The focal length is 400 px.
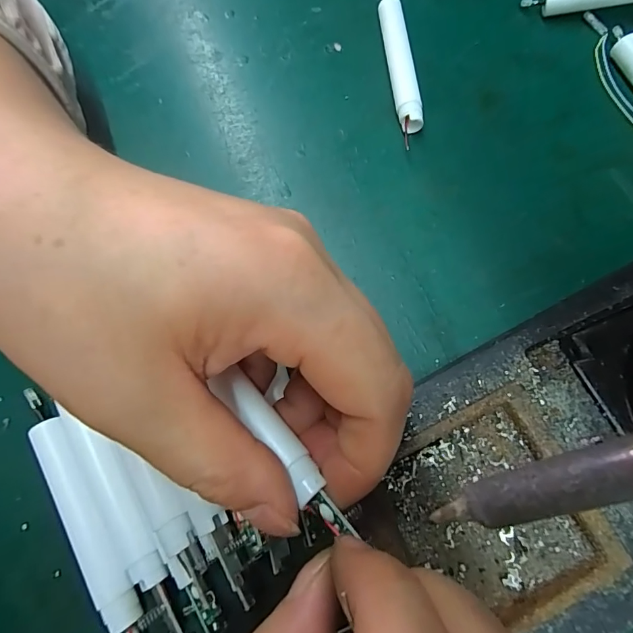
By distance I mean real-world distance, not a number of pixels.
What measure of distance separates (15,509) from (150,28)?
25.1cm

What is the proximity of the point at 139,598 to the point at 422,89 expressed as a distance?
25.1cm

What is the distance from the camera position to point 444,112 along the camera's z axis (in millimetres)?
199

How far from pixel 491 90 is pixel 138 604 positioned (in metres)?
0.273

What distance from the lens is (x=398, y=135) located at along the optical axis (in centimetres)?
19.7

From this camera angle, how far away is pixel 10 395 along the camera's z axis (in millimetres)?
184

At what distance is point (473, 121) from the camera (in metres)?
0.197

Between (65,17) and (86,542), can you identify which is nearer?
(86,542)

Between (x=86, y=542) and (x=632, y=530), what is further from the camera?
(x=86, y=542)

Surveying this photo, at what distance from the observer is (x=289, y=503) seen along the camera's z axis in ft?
0.361

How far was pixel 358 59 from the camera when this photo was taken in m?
0.211

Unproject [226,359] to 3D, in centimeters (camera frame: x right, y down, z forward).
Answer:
(-2.1, 1.0, 9.9)

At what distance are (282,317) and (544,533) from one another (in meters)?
0.136

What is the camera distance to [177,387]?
0.095 m

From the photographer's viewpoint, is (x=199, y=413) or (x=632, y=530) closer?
(x=199, y=413)

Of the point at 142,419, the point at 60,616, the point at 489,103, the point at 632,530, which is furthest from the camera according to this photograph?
the point at 489,103

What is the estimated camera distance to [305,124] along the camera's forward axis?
8.17 inches

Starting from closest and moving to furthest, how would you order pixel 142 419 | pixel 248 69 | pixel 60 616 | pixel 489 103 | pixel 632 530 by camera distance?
pixel 142 419 → pixel 632 530 → pixel 60 616 → pixel 489 103 → pixel 248 69

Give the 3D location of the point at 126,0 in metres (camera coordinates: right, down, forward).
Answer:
(-0.112, -0.189, 0.241)

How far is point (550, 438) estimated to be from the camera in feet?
0.480

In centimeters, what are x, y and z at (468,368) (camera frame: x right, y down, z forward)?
(6.0, 2.0, 15.7)

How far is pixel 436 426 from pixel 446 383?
0.055ft
